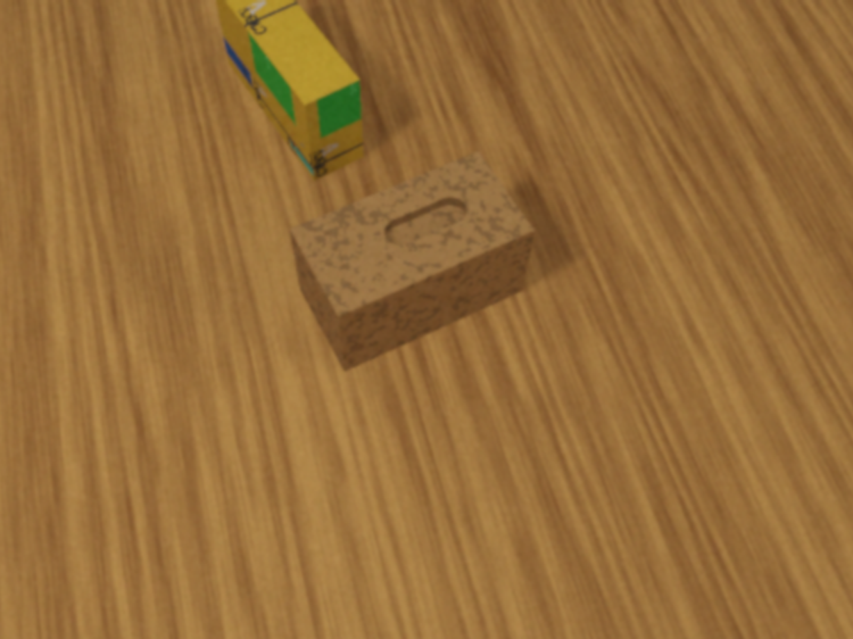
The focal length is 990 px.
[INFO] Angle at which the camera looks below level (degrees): 60
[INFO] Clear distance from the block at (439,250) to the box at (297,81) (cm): 5.1
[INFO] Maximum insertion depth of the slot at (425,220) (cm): 0.5
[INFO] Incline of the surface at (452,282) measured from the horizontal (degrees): 90
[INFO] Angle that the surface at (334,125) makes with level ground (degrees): 90
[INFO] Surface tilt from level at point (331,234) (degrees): 0
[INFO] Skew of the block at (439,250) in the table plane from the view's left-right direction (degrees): 28
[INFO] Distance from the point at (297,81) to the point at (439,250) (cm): 10.2
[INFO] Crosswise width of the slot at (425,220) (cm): 1.3
